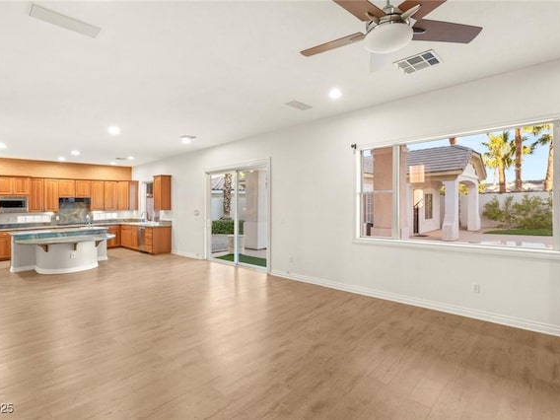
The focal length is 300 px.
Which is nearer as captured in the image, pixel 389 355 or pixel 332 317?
pixel 389 355

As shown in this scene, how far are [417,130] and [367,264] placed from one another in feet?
6.92

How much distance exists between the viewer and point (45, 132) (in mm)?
5724

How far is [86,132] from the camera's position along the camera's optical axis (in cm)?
581

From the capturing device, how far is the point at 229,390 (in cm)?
228

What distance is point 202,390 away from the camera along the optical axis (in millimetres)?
2275

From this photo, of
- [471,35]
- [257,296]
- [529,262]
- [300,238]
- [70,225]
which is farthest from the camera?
[70,225]

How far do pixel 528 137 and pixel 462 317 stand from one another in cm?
235

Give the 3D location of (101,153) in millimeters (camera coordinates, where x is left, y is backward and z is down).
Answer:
(4934, -8037, -1558)

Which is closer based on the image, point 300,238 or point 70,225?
point 300,238

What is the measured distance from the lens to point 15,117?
15.8 feet

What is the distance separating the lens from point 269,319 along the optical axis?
3.68 metres

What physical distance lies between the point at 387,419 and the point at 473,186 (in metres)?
3.34

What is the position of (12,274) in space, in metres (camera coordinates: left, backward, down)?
(5.63, -6.09, 1.36)

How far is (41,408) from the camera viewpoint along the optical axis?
80.3 inches

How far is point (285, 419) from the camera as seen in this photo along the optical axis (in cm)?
199

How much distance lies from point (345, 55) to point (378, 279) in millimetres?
3167

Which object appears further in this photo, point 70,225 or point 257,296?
point 70,225

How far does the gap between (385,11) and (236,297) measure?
13.0 feet

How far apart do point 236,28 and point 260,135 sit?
12.2ft

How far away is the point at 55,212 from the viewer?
9034mm

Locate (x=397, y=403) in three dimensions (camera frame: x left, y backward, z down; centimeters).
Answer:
(-85, -217, 141)

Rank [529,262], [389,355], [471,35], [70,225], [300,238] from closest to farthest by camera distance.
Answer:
[471,35], [389,355], [529,262], [300,238], [70,225]
